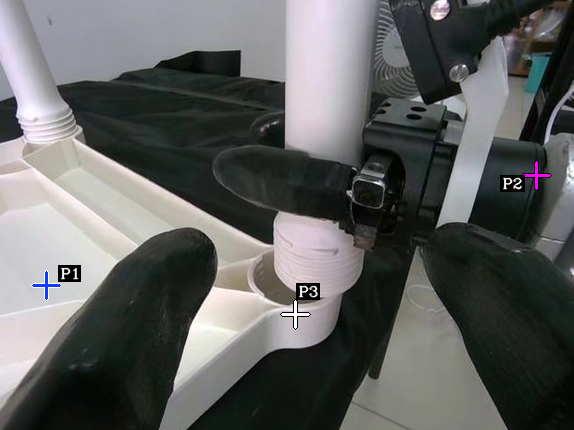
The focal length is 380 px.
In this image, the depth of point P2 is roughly 0.134 meters.
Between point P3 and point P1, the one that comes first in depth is point P3.
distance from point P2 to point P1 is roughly 0.293 meters
